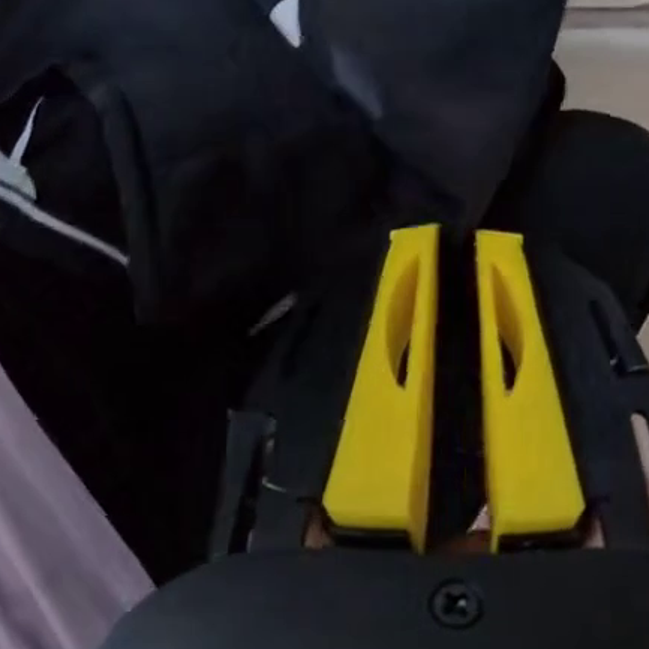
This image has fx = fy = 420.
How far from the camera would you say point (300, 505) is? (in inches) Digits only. 2.6
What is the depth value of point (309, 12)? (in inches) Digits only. 5.8
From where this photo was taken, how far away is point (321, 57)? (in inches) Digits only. 6.0
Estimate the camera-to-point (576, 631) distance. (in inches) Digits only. 1.5
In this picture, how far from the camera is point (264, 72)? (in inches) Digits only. 6.3
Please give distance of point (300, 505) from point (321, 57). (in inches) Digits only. 6.3
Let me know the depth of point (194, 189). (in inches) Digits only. 6.7
